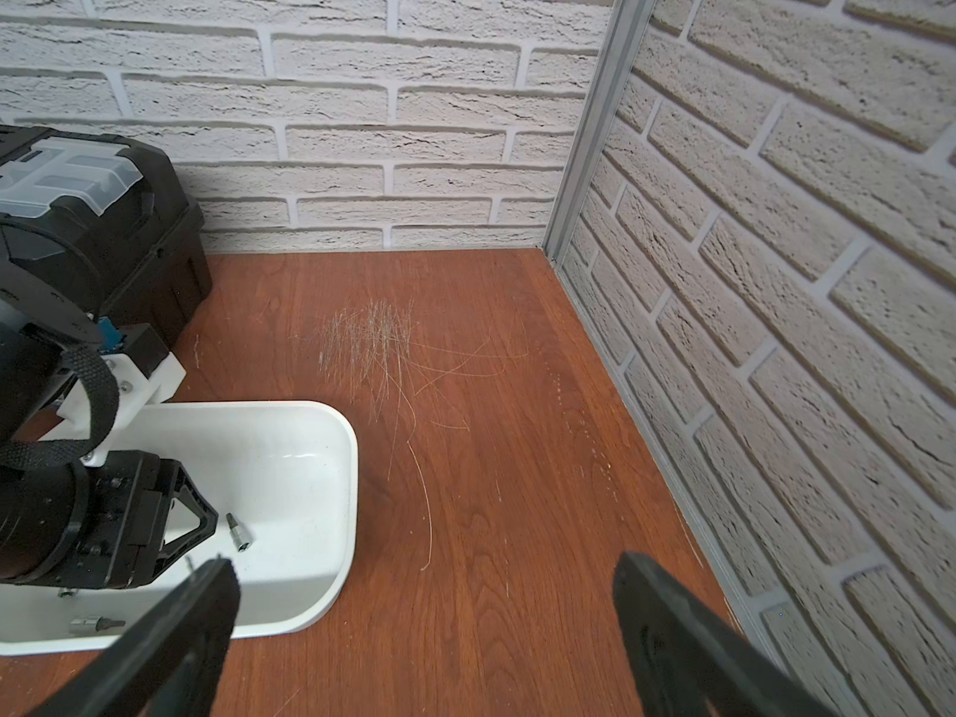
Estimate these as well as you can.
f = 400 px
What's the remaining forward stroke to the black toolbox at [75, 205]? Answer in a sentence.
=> The approach depth from the fingertips to the black toolbox at [75, 205] is about 0.280 m.
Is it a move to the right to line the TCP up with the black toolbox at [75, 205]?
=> no
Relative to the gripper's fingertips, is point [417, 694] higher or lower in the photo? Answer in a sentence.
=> In the photo, point [417, 694] appears lower than the gripper's fingertips.
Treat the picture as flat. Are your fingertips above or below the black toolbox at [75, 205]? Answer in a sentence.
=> The fingertips appear below the black toolbox at [75, 205] in the picture.
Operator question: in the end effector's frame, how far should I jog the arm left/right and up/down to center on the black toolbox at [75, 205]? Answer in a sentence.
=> It's 0.293 m to the left and 0.042 m up in the gripper's frame.
